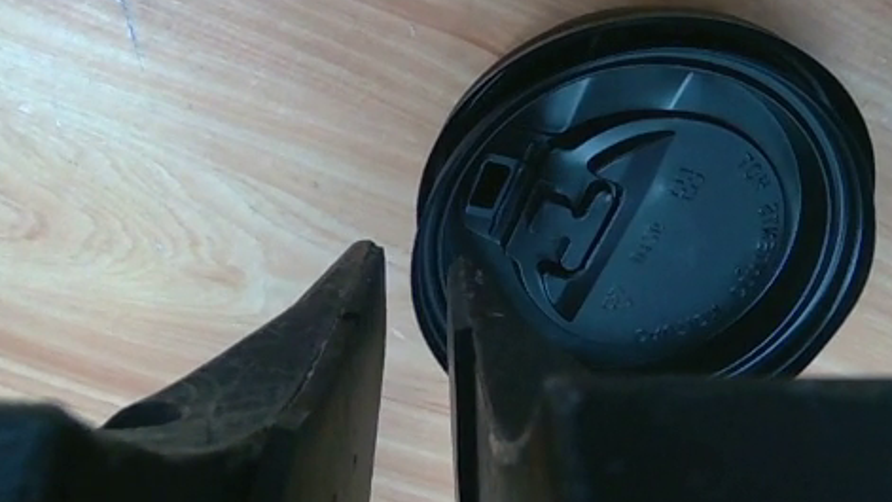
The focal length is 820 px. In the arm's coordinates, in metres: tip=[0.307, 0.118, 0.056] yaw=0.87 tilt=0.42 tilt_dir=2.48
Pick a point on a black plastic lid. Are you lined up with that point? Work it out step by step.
Black plastic lid: at (646, 179)
Spot straight below the gripper: (420, 208)
Gap right in the image ≈ 0.047 m
Gap up in the image ≈ 0.005 m
Image right, in the arm's axes = (cos(yaw), sin(yaw)) = (cos(0.87), sin(0.87)) = (0.645, 0.764)
Image up, in the arm's axes = (-sin(yaw), cos(yaw)) = (-0.764, 0.645)
Move = gap right · image right + gap up · image up = 0.047 · (0.645, 0.764) + 0.005 · (-0.764, 0.645) = (0.026, 0.039) m
New position = tip + move = (0.307, 0.118) + (0.026, 0.039) = (0.333, 0.157) m
Length of the move = √(0.026² + 0.039²) = 0.047 m
Lined up (within 0.02 m)? 0.047 ≥ 0.02, so no
